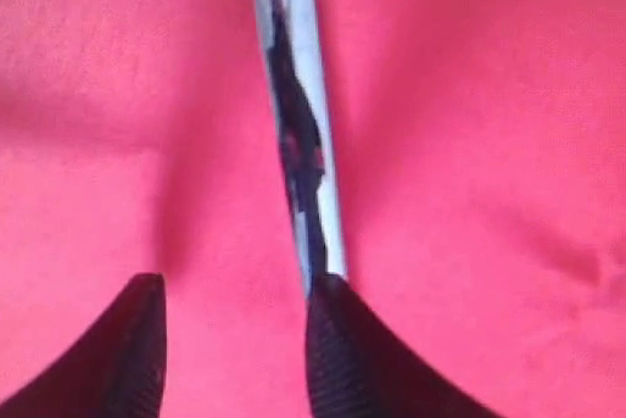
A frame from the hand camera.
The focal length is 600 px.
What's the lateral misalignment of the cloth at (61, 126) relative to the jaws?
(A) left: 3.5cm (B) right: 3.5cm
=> A
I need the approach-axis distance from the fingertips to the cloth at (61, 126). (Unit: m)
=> 0.010m
